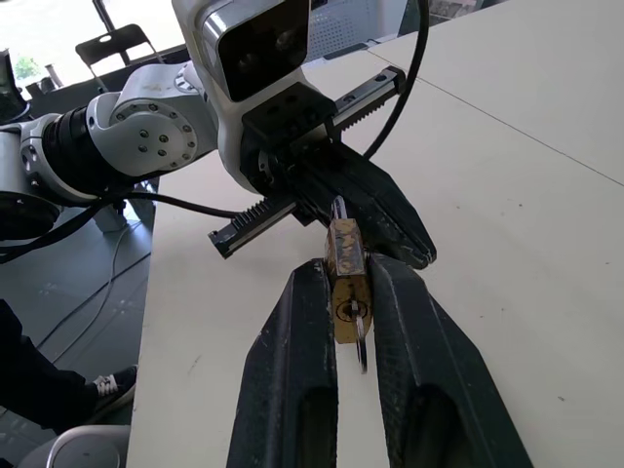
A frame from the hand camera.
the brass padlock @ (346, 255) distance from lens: 4 inches
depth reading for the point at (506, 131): 15 inches
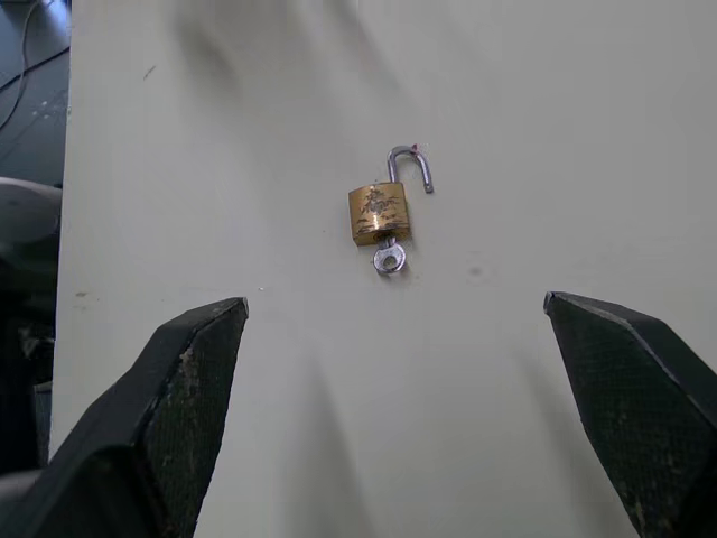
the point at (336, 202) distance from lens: 8 inches
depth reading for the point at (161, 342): 3 inches
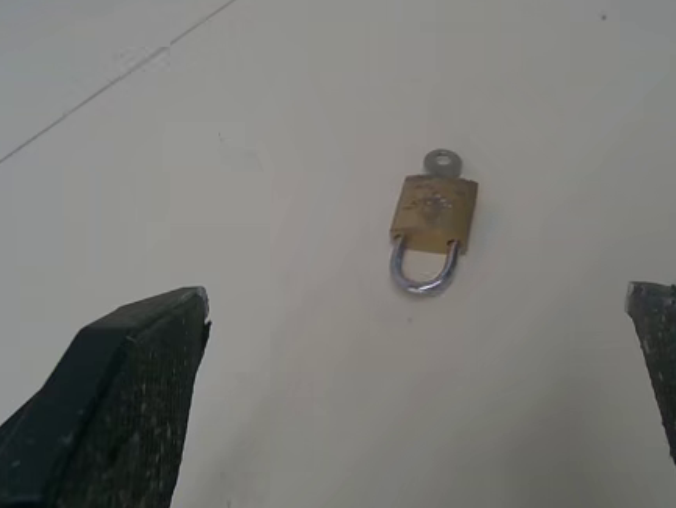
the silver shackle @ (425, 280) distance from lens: 7 inches
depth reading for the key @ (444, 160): 8 inches
